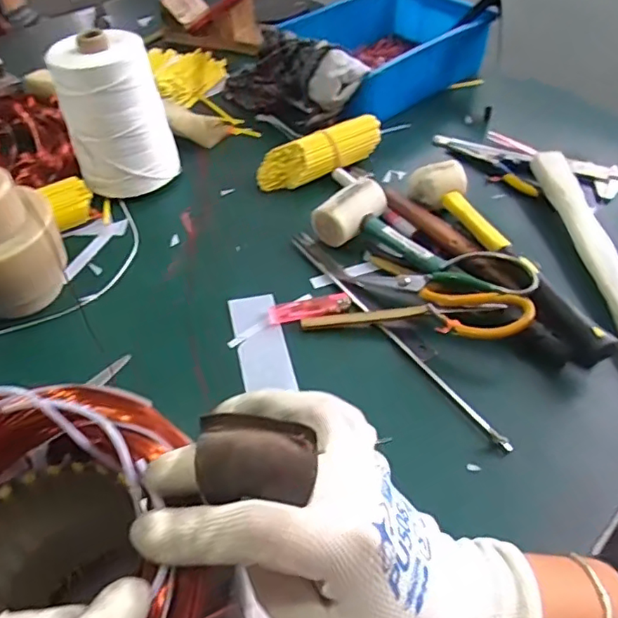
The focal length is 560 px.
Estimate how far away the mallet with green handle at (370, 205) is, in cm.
55.9
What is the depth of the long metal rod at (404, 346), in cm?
52.1
